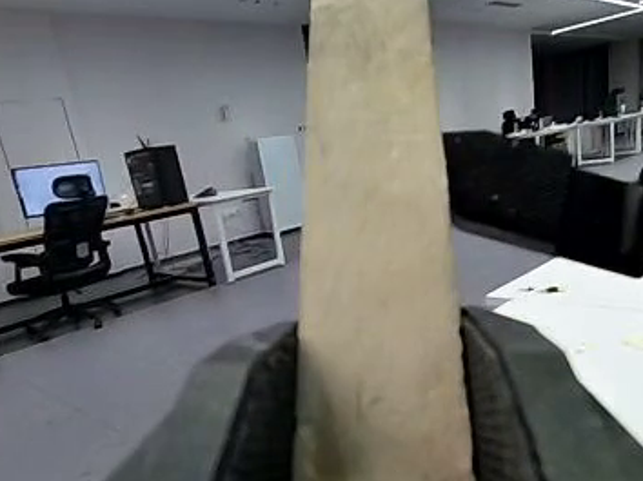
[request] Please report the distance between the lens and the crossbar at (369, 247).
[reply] The depth is 98mm.
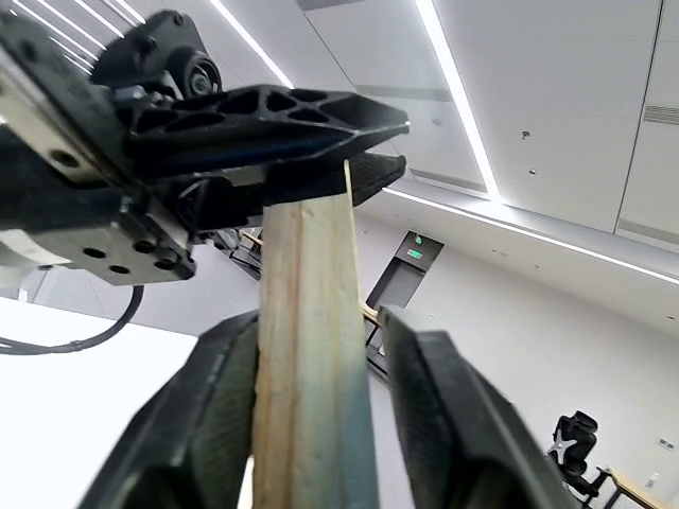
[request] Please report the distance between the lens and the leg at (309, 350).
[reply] The depth is 86mm.
